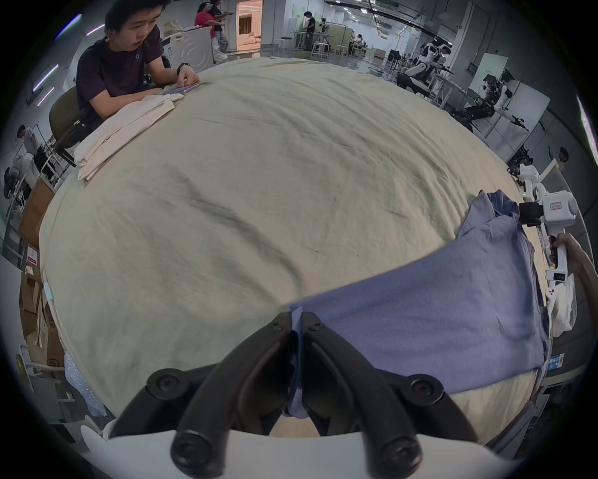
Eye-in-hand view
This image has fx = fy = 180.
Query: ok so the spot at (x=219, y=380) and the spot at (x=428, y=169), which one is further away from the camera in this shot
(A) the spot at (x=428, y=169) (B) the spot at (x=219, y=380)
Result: A
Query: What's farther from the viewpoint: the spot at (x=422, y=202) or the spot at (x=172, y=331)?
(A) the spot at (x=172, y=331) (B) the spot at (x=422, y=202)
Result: B
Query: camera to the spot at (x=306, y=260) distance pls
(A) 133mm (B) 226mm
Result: A
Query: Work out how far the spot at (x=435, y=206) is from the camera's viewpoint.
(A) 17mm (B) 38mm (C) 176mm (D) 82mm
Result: C
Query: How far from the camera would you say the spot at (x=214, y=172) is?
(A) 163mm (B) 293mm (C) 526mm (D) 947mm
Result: A
